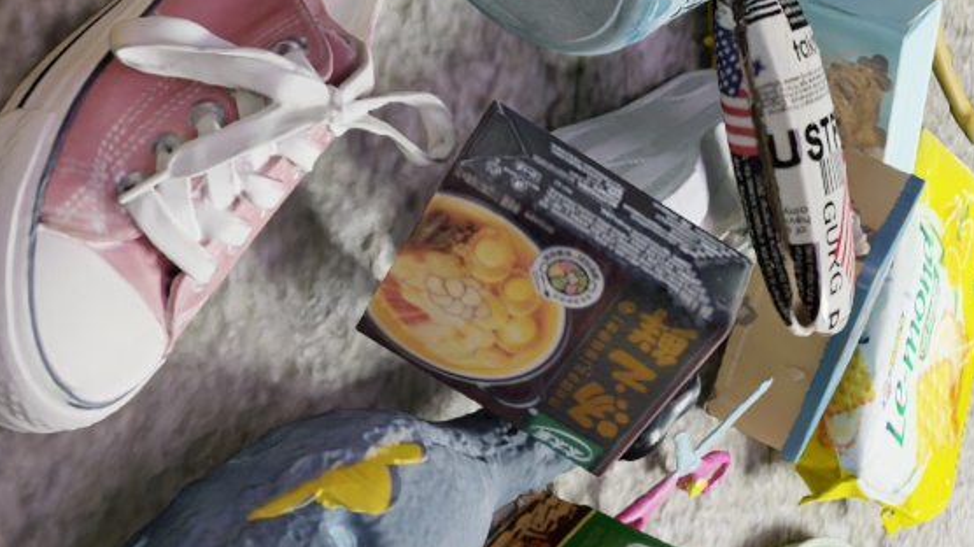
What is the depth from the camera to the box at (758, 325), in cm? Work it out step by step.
Edges: (873, 157), (748, 436)
Actual size across the line of sight ~ 15.9 cm
Size in pixels = sqrt((873 - 748)**2 + (436 - 157)**2) = 306 px
Focal length ~ 1610 px
Depth = focal length * actual size / size in pixels = 1610 * 15.9 / 306 = 83.7 cm
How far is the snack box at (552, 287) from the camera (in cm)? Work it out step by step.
Edges: (423, 211), (694, 378)
Actual size across the line of sight ~ 12.0 cm
Size in pixels = sqrt((694 - 423)**2 + (378 - 211)**2) = 318 px
Depth = focal length * actual size / size in pixels = 1610 * 12.0 / 318 = 60.8 cm
